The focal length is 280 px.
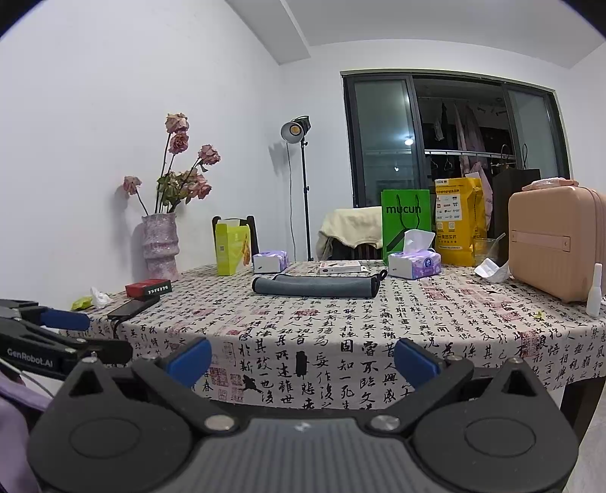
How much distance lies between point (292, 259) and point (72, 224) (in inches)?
70.46

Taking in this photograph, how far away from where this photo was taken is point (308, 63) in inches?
85.07

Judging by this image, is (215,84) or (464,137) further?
(464,137)

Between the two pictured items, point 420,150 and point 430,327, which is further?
point 420,150

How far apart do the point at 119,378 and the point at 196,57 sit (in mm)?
1600

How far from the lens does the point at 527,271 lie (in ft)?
1.715

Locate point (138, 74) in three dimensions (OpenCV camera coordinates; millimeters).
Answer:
(-640, -761, 737)

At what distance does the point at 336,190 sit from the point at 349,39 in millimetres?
1590

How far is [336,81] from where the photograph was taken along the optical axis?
7.055 ft

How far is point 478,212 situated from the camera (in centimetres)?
83.6

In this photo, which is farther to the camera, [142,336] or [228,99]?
[228,99]

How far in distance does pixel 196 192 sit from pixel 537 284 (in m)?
0.993

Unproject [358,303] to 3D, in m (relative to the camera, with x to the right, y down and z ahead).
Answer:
(0.108, 0.061, 0.555)

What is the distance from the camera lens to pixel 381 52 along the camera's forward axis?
77.71 inches

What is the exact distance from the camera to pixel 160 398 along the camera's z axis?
0.062m

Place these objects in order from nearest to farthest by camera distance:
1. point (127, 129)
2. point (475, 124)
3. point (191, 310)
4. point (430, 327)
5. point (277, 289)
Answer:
point (430, 327), point (191, 310), point (277, 289), point (127, 129), point (475, 124)

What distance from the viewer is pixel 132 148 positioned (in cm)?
79.6

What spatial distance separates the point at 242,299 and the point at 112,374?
1.869 feet

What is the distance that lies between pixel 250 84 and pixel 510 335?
6.856 feet

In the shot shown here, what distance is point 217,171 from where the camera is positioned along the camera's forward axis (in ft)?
4.537

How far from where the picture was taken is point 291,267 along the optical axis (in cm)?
105.4

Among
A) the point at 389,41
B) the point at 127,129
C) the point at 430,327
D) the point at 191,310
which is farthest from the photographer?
the point at 389,41

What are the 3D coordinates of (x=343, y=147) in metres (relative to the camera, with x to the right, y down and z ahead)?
(0.337, -1.089, 2.269)
